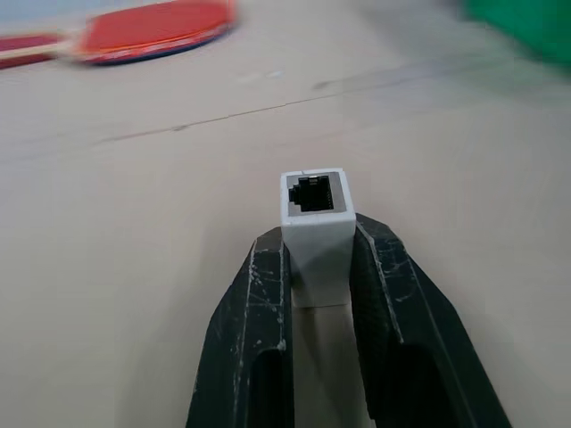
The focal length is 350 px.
Q: Next: point [124, 131] or point [291, 383], which is closer to the camera?
A: point [291, 383]
Q: Using depth, how far is point [281, 124] from the white coupler at [315, 214]? Give it in inches. Just the number.
A: 4.3
Q: Tell me the distance from the viewpoint to the white coupler at [315, 214]. Give it in inches. Just the number.
A: 3.2
Q: depth check: point [281, 124] beyond point [500, 367]? Answer yes or no.
A: Yes.
Q: Checking: how far is point [291, 383] from point [381, 112]? Give it in inches. Just the number.
A: 5.8
